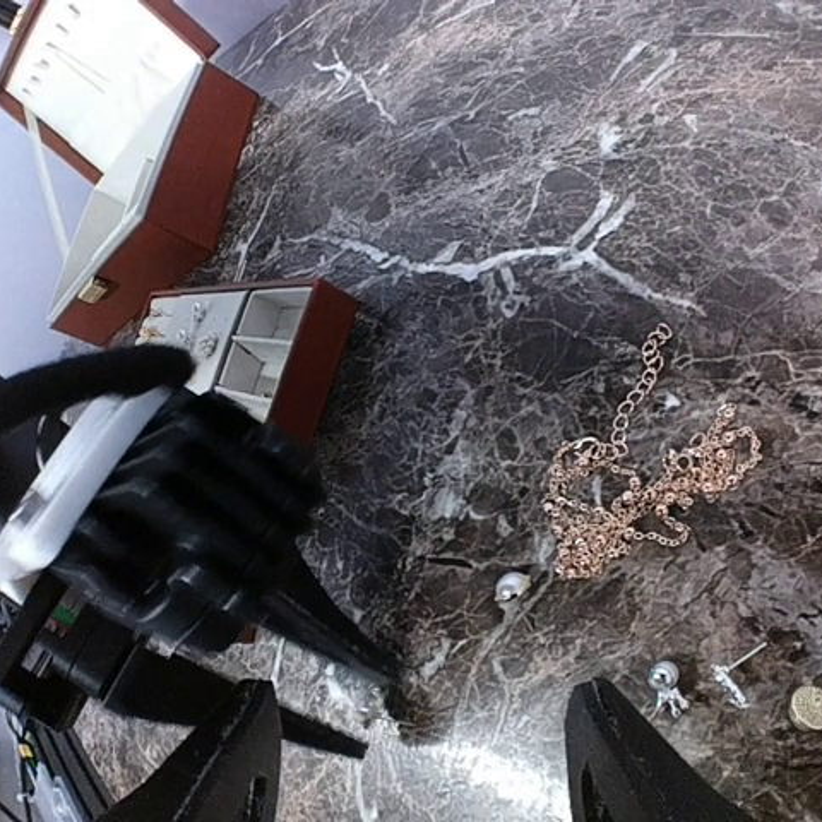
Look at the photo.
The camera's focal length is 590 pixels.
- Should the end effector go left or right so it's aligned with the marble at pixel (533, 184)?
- right
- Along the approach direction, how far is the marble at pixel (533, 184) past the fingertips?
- 154 millimetres
